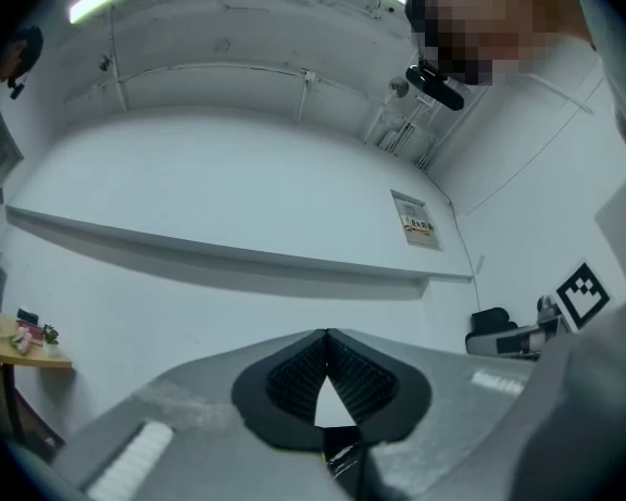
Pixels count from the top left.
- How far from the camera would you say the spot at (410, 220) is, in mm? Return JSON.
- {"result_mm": 1206}
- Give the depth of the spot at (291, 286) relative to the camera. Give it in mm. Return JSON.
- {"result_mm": 848}
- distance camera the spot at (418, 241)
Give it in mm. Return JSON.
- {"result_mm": 1112}
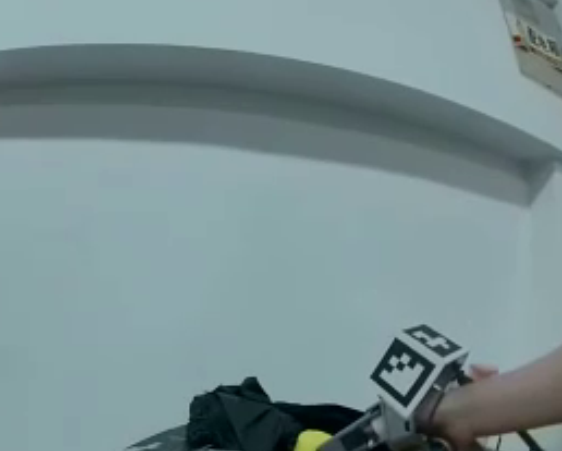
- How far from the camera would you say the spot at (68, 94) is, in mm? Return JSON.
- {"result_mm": 719}
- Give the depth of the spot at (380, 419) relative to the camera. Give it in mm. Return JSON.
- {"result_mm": 329}
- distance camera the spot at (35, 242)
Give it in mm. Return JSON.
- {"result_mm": 640}
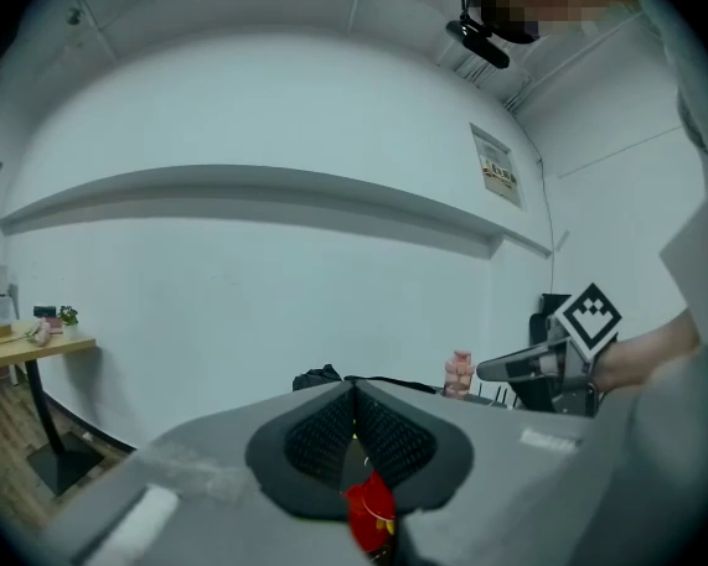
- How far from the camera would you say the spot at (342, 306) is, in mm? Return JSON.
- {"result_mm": 767}
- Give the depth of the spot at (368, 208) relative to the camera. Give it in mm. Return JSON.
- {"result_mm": 831}
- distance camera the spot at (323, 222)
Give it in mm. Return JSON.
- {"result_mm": 773}
